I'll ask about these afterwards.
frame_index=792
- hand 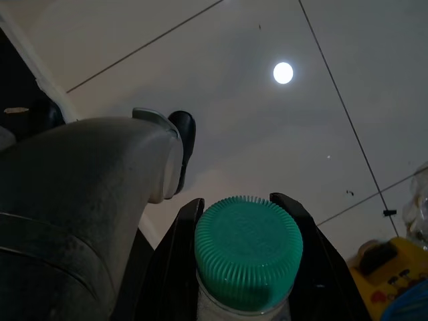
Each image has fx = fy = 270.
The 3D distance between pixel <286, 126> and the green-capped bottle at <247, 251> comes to 58.9 centimeters.
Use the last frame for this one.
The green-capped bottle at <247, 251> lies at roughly 6.4 centimeters from the camera.
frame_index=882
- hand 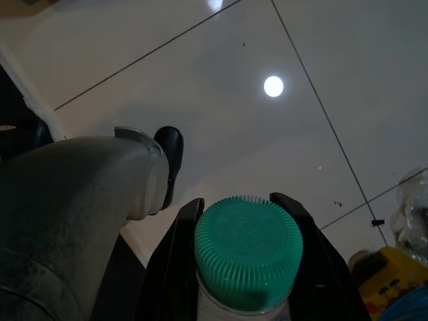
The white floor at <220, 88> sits 60.9 centimeters from the camera.
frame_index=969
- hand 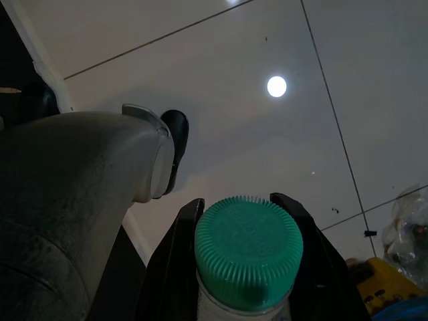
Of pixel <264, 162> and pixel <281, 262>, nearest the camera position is pixel <281, 262>.
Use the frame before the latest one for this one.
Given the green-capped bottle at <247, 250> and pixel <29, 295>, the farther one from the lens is pixel <29, 295>.
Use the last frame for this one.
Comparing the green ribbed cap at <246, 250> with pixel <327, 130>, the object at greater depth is pixel <327, 130>.
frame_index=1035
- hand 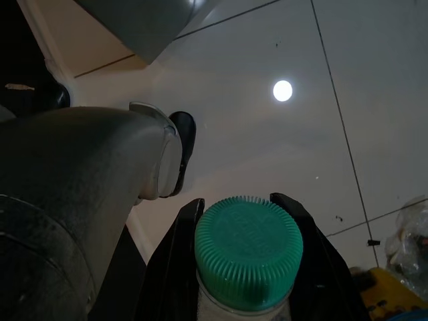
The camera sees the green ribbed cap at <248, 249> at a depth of 6.5 centimeters.
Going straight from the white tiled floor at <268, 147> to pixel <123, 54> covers 37.6 centimeters.
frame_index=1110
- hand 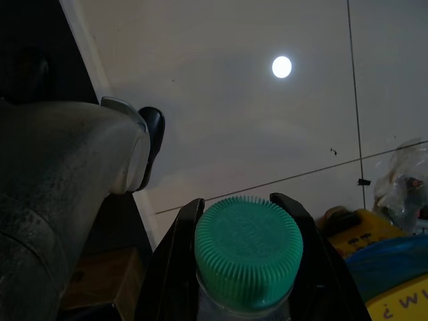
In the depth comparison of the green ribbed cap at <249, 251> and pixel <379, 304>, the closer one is the green ribbed cap at <249, 251>.
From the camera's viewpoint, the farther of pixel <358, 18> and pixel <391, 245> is pixel <358, 18>.
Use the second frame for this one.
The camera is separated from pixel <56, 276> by 10.2 centimeters.
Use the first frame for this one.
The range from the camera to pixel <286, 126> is 62.5 centimeters.
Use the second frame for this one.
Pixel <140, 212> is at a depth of 26.2 centimeters.
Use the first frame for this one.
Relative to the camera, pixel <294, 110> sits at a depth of 61.9 centimeters.
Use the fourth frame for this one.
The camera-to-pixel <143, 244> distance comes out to 64.6 centimeters.
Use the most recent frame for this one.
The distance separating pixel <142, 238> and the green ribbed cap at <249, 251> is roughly 66.0 centimeters.
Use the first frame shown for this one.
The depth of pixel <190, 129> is 60.1 centimeters.
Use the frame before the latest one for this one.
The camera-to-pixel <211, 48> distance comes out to 58.4 centimeters.
